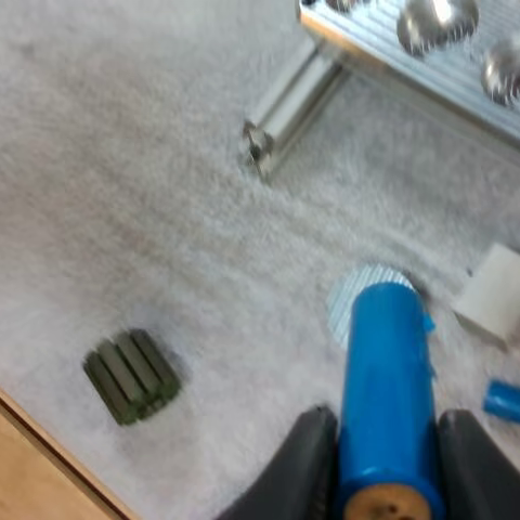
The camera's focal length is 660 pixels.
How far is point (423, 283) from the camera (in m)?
0.362
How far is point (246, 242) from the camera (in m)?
0.401
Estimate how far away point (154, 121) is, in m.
0.440
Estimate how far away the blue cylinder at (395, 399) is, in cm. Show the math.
Real size ~ 1.5 cm
Edge pixels: (344, 398), (432, 401)
Size in pixels = sqrt((432 - 344)**2 + (401 - 398)**2) = 88 px
Depth = focal length * real size / size in pixels = 660 * 1.5 / 88 = 11.2 cm
